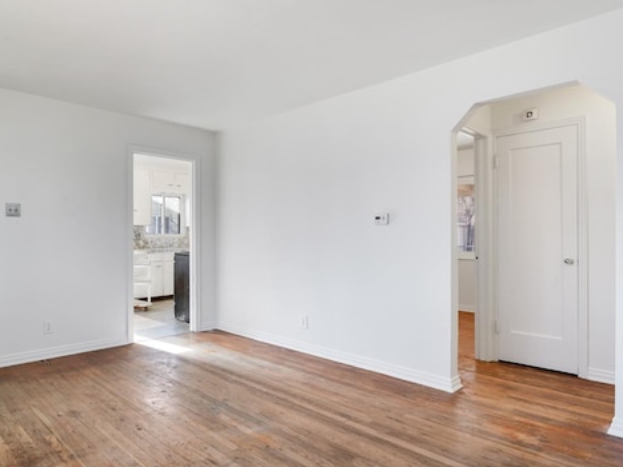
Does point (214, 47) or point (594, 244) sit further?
point (594, 244)

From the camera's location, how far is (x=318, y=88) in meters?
3.89

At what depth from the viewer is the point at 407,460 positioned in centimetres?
234

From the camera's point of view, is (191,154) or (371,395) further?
(191,154)

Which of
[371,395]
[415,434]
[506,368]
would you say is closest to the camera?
[415,434]

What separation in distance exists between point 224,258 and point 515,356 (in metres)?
3.24

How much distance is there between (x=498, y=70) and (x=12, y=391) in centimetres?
423

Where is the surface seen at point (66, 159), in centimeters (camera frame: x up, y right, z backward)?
(73, -241, -406)

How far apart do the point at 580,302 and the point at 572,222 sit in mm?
654

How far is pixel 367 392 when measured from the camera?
3.32 m

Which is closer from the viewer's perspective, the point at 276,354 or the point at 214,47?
the point at 214,47

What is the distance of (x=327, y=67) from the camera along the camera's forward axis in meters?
3.38

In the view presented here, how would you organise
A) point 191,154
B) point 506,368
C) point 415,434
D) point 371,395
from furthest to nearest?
point 191,154, point 506,368, point 371,395, point 415,434

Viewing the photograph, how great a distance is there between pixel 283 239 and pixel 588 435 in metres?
2.93

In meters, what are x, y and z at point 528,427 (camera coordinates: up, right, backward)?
(-1.18, 1.30, -2.79)

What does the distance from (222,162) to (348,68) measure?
2419 mm

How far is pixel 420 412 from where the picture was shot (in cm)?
297

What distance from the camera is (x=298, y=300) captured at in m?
4.51

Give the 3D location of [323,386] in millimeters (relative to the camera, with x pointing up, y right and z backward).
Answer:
(-1197, 83, -3455)

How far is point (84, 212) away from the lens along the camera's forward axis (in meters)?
4.19

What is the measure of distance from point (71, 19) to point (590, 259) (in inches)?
162

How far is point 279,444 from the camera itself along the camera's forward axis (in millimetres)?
2468

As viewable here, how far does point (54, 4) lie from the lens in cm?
228
